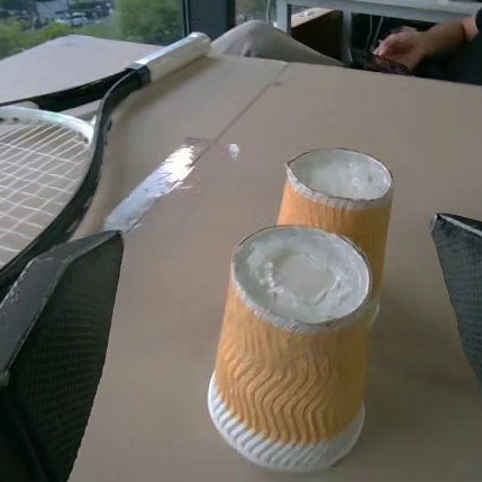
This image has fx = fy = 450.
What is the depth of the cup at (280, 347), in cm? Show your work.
Actual size ≈ 5.5 cm
Edges: (220, 344), (366, 352)
Apparent size = √((366 - 220)² + (352 - 344)²) = 146 px
Depth = focal length · actual size / apparent size = 450 · 5.5 / 146 = 17.0 cm
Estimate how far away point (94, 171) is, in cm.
33.6
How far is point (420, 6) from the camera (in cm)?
119.7
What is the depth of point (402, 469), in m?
0.173
